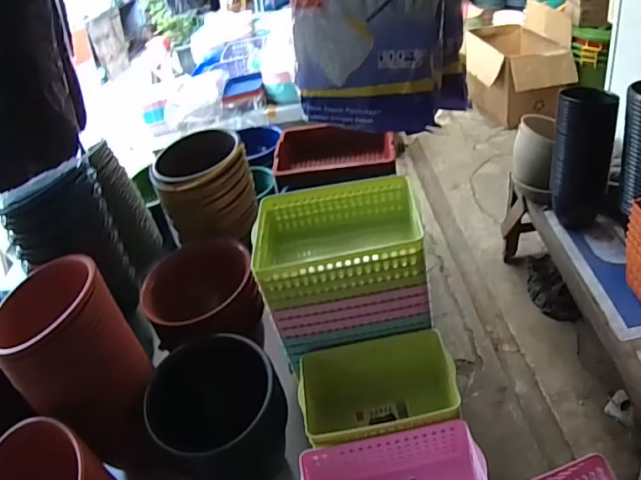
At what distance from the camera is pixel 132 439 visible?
1173mm

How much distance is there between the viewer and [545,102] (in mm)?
3006

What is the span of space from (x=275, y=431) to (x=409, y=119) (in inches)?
32.27

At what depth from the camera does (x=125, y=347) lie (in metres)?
1.067

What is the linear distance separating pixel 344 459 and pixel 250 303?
1.907ft

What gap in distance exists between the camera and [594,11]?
2.632 meters

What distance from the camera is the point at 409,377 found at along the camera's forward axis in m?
0.901

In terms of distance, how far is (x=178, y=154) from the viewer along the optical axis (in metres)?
1.387

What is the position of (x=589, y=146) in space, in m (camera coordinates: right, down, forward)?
(0.824, -0.311, 1.449)

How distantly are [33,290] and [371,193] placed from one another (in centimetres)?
76.2

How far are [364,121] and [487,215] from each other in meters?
2.151

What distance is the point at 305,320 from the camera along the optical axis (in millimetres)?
895

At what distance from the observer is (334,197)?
3.231 feet

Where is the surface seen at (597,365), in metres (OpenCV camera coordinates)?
(1.021, 0.474, 1.695)

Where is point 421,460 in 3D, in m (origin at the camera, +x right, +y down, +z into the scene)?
(0.151, 0.361, 0.784)

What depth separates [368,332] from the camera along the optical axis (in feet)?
2.993
